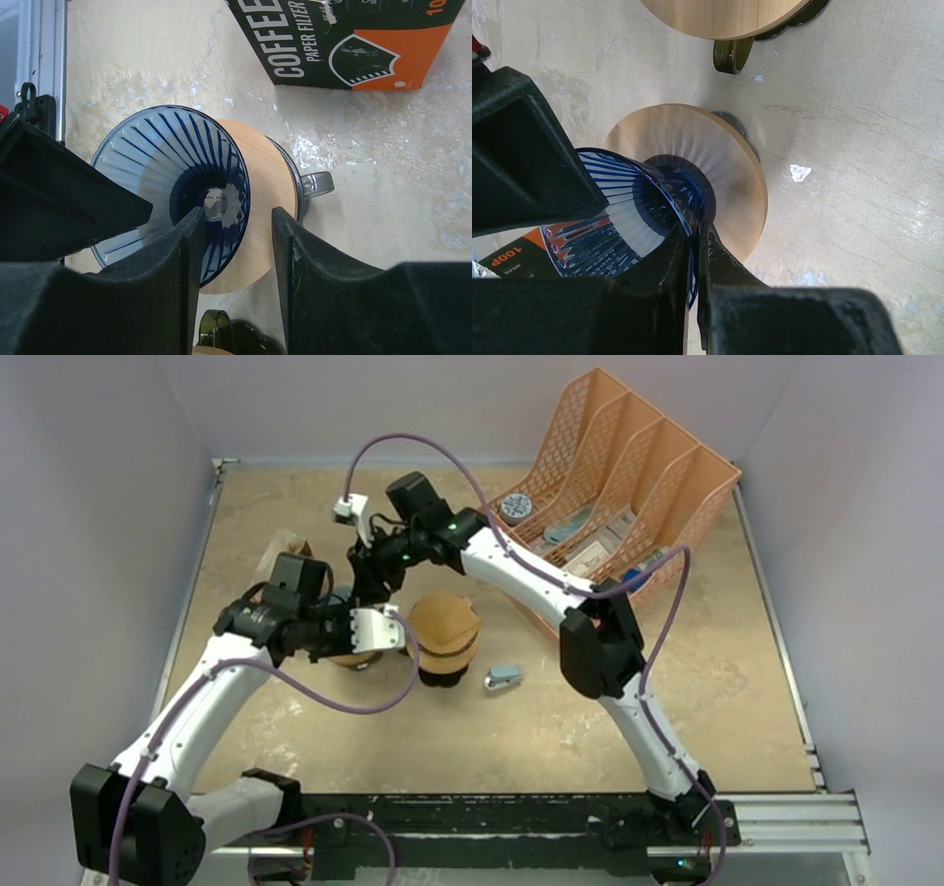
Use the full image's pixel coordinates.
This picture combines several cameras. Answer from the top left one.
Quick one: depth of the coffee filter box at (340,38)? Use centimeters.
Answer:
The camera is 19.5 cm from the coffee filter box at (340,38).
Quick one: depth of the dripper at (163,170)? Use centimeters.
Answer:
The camera is 18.7 cm from the dripper at (163,170).
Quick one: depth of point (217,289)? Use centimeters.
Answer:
The camera is 18.9 cm from point (217,289).
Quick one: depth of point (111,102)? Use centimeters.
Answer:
The camera is 36.9 cm from point (111,102).
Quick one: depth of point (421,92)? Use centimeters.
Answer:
The camera is 25.0 cm from point (421,92).
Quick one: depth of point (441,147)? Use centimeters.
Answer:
The camera is 24.0 cm from point (441,147).
